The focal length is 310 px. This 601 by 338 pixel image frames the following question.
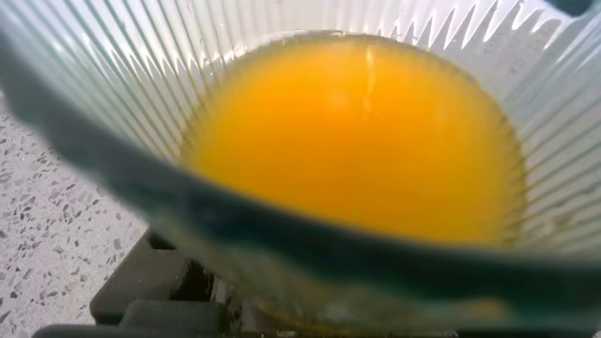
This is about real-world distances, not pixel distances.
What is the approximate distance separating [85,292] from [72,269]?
0.01 m

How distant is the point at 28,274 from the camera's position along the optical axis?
0.11 m

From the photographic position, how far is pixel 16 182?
13.2 cm

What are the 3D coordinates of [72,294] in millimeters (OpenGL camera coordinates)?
(-81, -44, -108)

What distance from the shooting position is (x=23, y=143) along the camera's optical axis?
14.4cm

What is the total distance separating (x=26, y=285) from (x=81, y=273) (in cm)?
1.8

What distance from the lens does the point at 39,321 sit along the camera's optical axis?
0.339ft

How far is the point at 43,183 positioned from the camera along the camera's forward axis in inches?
5.21

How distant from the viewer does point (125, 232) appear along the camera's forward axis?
121 millimetres

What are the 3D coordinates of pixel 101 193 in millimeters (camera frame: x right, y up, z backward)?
(-83, -9, -128)

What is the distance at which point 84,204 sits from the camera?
0.13 meters

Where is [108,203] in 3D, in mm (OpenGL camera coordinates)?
(-80, -13, -128)

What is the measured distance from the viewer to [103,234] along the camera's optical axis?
121 millimetres

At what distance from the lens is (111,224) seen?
0.403ft

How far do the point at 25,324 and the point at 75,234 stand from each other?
0.106 ft

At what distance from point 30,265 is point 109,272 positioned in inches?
1.19
